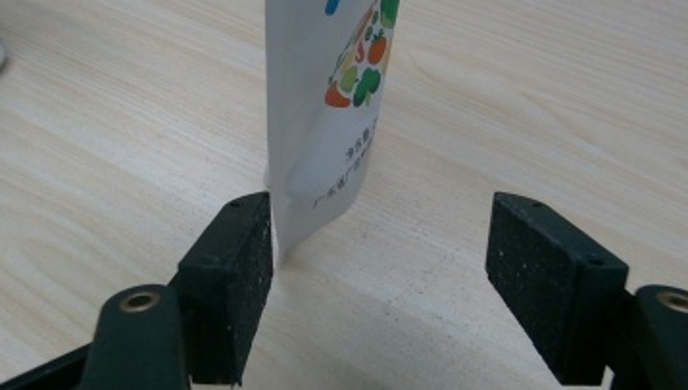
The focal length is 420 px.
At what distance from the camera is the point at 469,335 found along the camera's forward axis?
15.0cm

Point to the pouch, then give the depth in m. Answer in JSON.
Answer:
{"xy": [333, 89], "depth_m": 0.126}

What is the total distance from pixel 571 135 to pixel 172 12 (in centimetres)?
23.4

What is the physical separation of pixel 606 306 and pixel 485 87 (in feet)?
0.608

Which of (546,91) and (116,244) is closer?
(116,244)

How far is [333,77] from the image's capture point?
12.2cm

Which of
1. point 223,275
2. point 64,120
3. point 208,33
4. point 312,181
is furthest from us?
point 208,33

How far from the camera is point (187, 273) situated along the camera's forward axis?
0.068m

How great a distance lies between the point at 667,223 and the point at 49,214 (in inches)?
10.46

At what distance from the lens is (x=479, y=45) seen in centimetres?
25.8

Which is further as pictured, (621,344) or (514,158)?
(514,158)

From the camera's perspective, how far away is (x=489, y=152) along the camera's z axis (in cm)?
20.5

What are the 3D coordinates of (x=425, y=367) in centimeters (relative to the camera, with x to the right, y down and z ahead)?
(2.8, 5.9, 14.1)

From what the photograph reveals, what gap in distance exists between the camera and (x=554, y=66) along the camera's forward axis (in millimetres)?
253

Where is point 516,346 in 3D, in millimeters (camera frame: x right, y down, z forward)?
(61, 54, 148)

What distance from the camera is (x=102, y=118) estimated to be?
0.630 ft

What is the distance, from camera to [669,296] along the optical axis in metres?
0.066

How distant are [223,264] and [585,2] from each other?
0.342 meters
